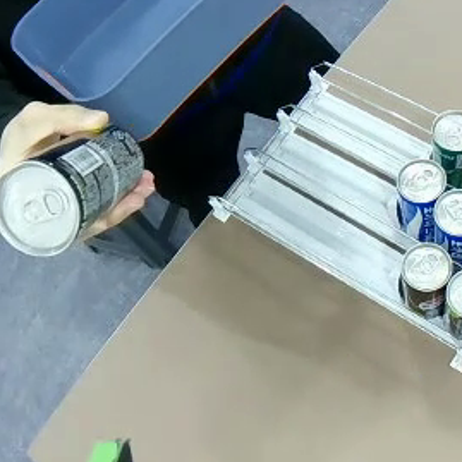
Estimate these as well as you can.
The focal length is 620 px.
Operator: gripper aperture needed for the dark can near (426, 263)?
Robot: 5 cm
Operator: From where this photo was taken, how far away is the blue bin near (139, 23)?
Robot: 67 cm
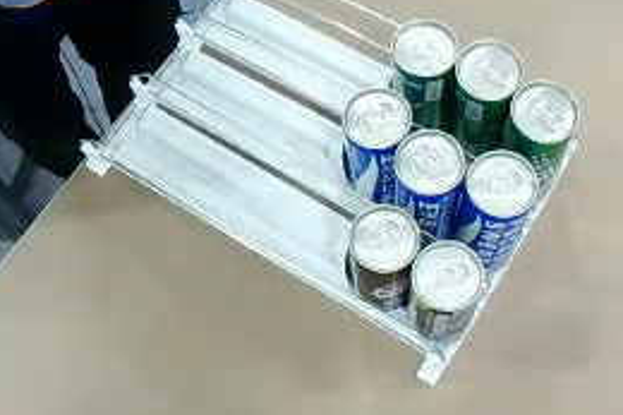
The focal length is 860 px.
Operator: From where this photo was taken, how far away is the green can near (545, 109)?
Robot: 60 cm
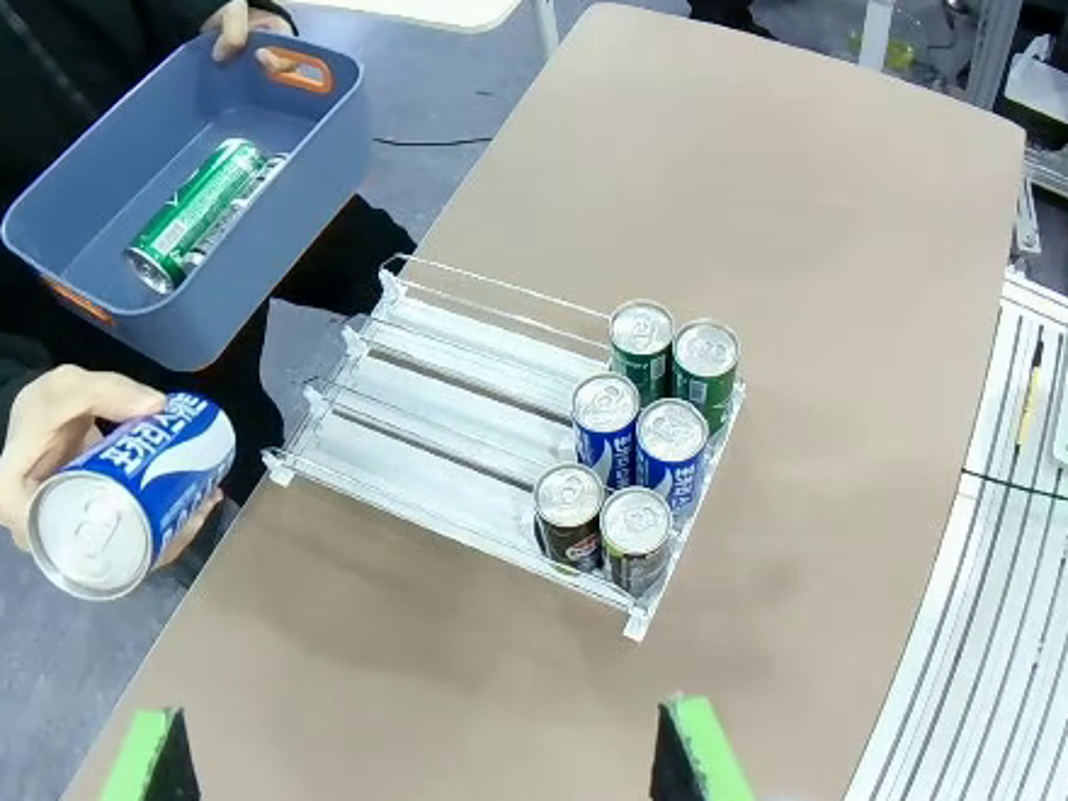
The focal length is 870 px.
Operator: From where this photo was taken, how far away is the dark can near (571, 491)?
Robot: 63 cm
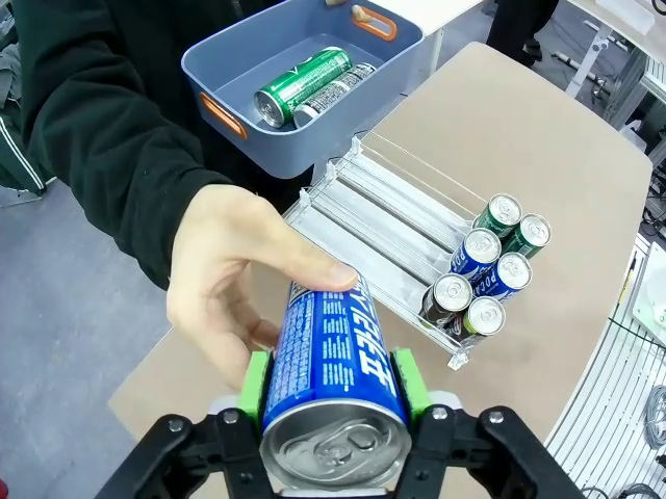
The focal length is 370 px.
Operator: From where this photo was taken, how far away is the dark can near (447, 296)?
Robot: 46 cm
